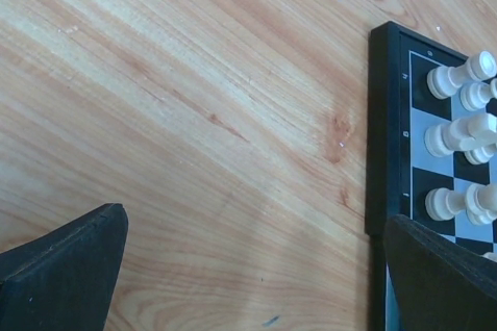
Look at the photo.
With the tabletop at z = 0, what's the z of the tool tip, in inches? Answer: approx. 1.5 inches
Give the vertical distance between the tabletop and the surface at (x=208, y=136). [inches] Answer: approx. 0.0 inches
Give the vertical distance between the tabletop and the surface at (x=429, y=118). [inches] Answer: approx. 0.6 inches
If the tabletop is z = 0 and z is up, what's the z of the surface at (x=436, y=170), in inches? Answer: approx. 0.7 inches
